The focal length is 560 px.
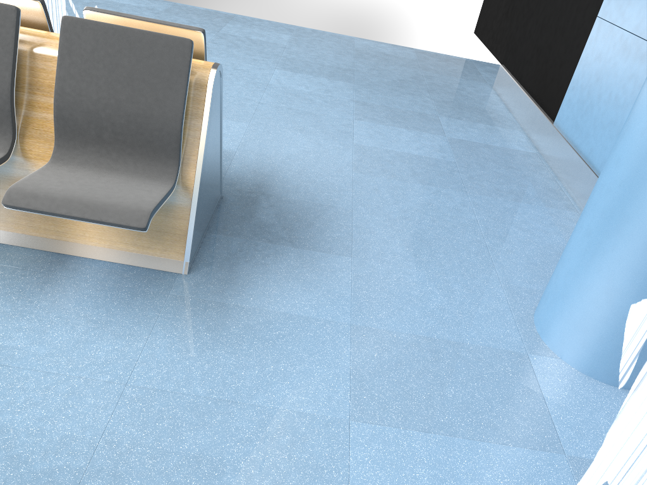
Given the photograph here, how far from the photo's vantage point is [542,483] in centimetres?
177

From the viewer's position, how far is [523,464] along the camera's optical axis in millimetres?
1819

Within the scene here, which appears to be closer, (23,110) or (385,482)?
(385,482)

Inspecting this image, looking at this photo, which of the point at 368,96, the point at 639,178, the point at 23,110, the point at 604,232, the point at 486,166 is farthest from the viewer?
the point at 368,96

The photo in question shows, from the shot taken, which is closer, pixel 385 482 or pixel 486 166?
pixel 385 482

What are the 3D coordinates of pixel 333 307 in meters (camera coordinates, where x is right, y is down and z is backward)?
(0.04, 0.27, -2.34)

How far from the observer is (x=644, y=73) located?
3238mm

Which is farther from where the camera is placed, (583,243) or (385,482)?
(583,243)

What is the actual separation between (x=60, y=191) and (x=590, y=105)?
3395mm

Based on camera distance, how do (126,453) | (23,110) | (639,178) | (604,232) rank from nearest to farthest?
(126,453)
(639,178)
(604,232)
(23,110)

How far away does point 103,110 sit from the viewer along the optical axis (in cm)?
215

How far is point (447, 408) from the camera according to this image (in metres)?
1.97

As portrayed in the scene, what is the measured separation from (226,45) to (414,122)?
7.28 feet

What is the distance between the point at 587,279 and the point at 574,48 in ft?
11.9

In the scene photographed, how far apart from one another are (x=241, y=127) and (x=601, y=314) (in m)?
2.57

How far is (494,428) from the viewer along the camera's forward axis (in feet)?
6.33

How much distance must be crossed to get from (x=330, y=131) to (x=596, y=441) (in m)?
2.73

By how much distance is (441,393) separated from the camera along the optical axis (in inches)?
79.8

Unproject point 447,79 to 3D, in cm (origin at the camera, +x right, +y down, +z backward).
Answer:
(131, -172, -592)

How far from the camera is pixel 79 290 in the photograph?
216 cm

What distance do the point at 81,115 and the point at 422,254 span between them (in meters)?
1.67

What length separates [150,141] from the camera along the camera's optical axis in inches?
86.2

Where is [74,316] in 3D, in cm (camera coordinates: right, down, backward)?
(-91, 27, -204)
